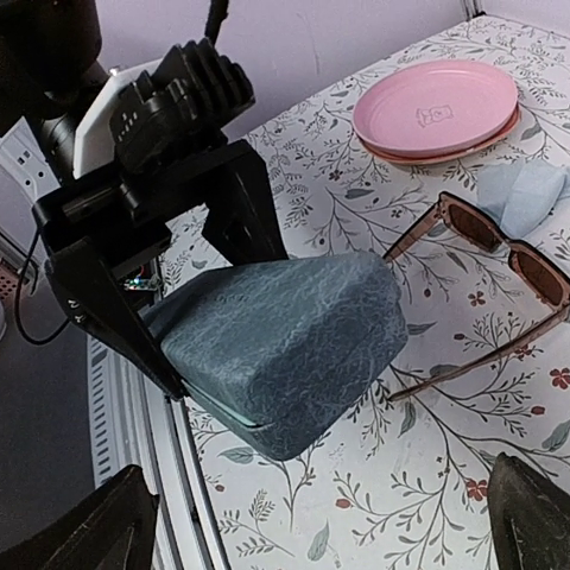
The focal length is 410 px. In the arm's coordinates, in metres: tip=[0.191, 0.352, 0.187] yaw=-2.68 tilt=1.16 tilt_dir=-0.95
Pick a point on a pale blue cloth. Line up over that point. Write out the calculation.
Pale blue cloth: pixel (519, 192)
Spot straight below the gripper: (424, 527)
Offset right in the picture ≈ 0.134 m
Offset up in the picture ≈ 0.245 m
Picture right, in the arm's axes = (cos(yaw), sin(yaw)) = (cos(-2.68), sin(-2.68)) = (-0.895, -0.445)
Picture up, in the arm's axes = (-sin(yaw), cos(yaw)) = (0.445, -0.895)
Move = offset right × picture right + offset up × picture up = 0.134 × (-0.895, -0.445) + 0.245 × (0.445, -0.895) = (-0.011, -0.279) m
Target = tip + move = (0.191, 0.352) + (-0.011, -0.279) = (0.180, 0.073) m
Length of the move = √((-0.011)² + (-0.279)²) = 0.279 m
Lined up already (within 0.02 m)? 0.279 ≥ 0.02, so no
